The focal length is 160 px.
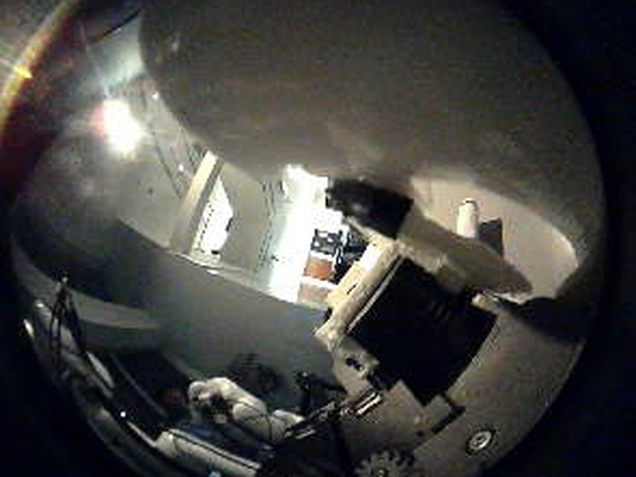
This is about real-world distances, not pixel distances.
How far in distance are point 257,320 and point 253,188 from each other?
309.2 centimetres

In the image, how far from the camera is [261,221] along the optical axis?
153.02 inches

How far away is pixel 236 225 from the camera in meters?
3.827

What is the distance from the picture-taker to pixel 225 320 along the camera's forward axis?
2.014 meters

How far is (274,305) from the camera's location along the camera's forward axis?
212.0cm

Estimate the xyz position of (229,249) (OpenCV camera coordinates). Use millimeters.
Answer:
(-2185, 287, 3701)

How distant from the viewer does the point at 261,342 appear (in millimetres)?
1981

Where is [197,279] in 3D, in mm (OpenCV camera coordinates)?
(-1870, 667, 2114)

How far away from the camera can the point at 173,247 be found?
2.220 meters

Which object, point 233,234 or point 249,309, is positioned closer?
point 249,309

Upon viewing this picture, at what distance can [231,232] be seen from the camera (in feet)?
12.429

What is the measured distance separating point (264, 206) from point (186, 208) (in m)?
1.789

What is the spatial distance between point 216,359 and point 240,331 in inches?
27.51

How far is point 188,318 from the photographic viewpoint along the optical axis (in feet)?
6.431

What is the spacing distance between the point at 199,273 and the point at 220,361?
4.686 ft

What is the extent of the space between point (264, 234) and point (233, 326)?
2.304 meters

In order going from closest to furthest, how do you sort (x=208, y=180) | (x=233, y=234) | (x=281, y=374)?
(x=281, y=374)
(x=208, y=180)
(x=233, y=234)

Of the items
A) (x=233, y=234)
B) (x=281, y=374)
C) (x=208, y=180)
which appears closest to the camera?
(x=281, y=374)

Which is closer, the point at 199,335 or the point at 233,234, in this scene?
the point at 199,335

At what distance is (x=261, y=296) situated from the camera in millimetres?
2136

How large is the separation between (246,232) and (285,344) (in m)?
2.779

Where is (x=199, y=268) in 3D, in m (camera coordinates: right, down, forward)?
(-1.846, 0.497, 2.154)

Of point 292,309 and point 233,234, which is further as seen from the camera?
point 233,234
